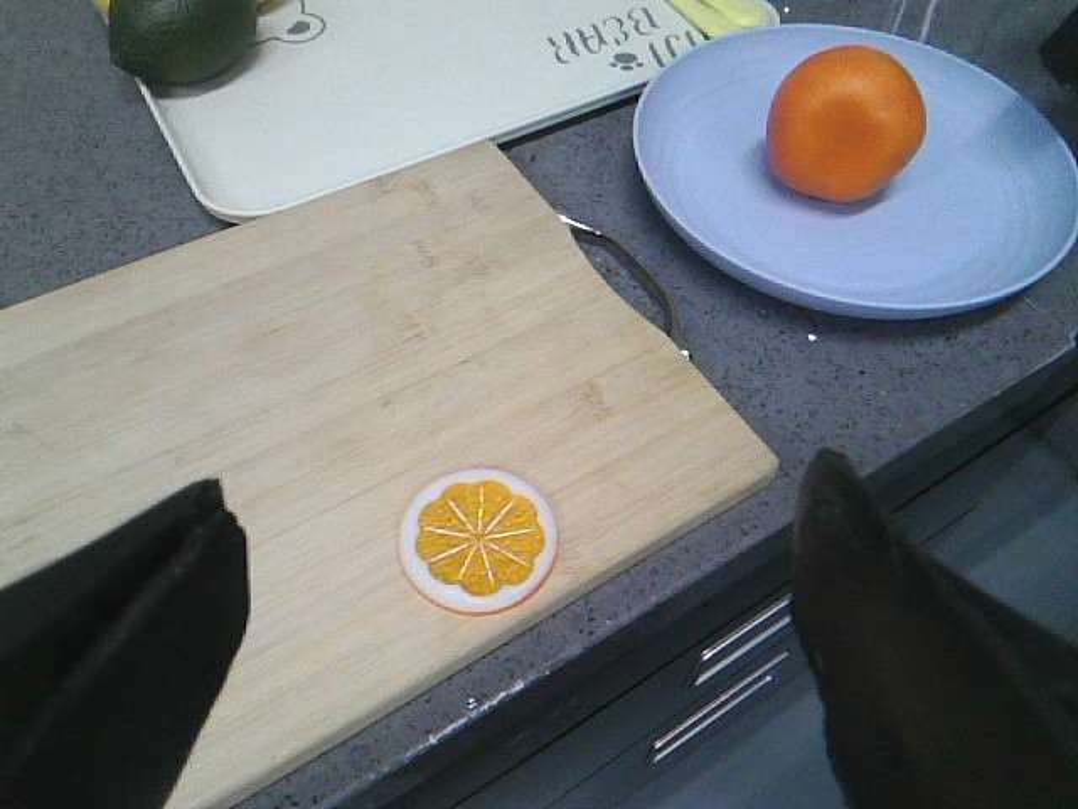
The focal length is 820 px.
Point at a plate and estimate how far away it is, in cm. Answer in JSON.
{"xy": [974, 219], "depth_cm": 43.5}
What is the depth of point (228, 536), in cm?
9.6
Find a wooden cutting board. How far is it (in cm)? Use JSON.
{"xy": [394, 332], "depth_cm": 36.6}
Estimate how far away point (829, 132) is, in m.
0.395
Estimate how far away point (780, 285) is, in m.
0.380
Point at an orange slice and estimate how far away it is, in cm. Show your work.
Location: (477, 548)
Opposite edges: (400, 541), (556, 541)
Span in the image = 556 − 400 = 156 px
Actual span ≈ 5.8 cm
Depth = focal length × actual span / span in the image = 820 × 5.8 / 156 = 30.5 cm
